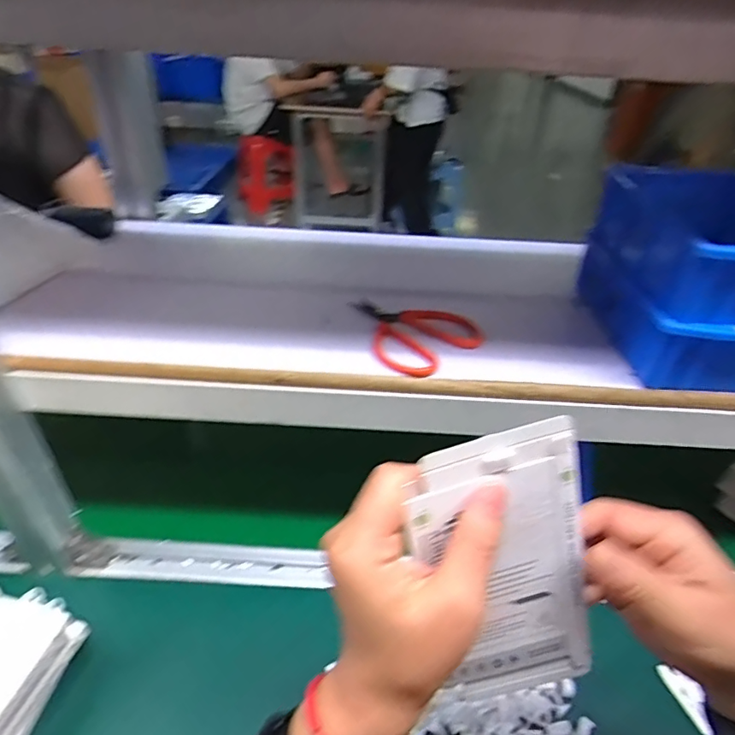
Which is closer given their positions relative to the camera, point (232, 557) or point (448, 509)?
point (448, 509)

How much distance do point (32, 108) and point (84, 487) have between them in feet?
2.361

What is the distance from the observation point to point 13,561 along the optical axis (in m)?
0.509

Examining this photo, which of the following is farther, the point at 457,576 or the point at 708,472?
the point at 708,472

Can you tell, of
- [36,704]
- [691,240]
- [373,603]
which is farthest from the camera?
[36,704]

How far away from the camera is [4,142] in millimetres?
960

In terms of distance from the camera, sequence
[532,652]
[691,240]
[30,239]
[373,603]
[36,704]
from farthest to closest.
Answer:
[30,239]
[36,704]
[691,240]
[532,652]
[373,603]

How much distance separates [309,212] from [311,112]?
47.5cm

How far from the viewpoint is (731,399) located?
16.27 inches

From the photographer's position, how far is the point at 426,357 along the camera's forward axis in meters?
0.437

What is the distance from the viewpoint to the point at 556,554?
27.2cm

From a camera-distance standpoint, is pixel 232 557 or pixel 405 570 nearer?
pixel 405 570

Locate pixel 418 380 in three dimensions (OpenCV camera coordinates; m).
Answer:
(0.040, 0.011, 0.415)

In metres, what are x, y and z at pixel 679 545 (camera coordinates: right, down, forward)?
(0.161, 0.092, 0.271)

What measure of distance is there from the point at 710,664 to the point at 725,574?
4.3 centimetres

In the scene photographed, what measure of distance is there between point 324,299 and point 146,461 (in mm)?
404

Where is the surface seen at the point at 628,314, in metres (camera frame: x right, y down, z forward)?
(0.224, -0.046, 0.450)

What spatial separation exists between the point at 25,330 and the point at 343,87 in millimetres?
2560

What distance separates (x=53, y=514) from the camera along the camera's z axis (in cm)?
48.4

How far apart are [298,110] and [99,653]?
2.671 metres

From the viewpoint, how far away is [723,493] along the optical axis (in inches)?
23.26

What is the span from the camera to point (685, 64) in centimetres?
34.2

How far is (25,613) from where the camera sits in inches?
15.88
